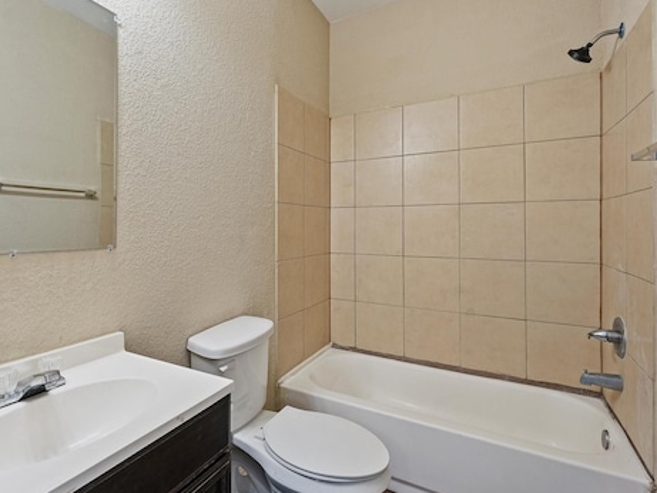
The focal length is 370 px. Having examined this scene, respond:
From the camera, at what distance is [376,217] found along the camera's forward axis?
2360mm

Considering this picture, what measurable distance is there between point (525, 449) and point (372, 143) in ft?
5.53

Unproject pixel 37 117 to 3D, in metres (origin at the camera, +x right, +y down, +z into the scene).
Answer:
(-0.75, -0.33, 0.87)

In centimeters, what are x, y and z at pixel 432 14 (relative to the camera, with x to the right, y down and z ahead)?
(58, -133, 219)

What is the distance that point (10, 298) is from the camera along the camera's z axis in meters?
0.81

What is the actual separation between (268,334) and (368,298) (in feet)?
3.43

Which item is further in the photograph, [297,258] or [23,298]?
[297,258]

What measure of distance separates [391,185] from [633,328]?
1.26m

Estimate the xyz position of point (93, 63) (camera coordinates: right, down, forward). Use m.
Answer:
(-0.68, -0.53, 0.99)

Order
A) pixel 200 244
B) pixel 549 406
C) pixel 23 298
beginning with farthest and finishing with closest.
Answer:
pixel 549 406 → pixel 200 244 → pixel 23 298

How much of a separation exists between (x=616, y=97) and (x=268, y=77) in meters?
1.51

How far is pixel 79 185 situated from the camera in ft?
3.18

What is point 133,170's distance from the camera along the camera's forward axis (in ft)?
3.62

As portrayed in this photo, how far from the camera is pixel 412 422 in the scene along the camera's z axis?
1686 mm

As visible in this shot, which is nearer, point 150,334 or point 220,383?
point 220,383

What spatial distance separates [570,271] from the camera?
199 centimetres

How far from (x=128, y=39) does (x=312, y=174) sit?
128 cm

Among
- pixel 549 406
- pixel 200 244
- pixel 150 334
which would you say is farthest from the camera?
pixel 549 406

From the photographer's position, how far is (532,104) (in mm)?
2026

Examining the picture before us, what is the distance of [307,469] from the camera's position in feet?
4.01

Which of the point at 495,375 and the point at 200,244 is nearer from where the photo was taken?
the point at 200,244

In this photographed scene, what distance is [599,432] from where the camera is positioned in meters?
1.81

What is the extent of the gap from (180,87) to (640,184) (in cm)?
166
